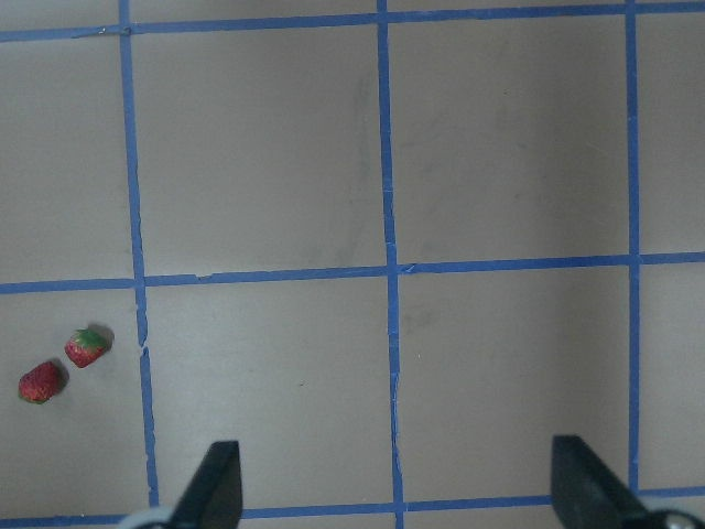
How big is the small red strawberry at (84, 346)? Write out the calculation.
Real span ≈ 3.0 cm
Edge pixels: (72, 336), (97, 357)
Span in pixels = sqrt((97 - 72)^2 + (357 - 336)^2) = 33 px
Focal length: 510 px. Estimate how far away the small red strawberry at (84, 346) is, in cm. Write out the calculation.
Depth = focal length * real span / span in pixels = 510 * 3.0 / 33 = 46.4 cm
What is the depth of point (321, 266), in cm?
49.3
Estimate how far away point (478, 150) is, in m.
0.487
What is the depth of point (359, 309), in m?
0.496
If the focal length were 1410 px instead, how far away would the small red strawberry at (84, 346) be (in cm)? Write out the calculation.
Depth = focal length * real span / span in pixels = 1410 * 3.0 / 33 = 128.2 cm
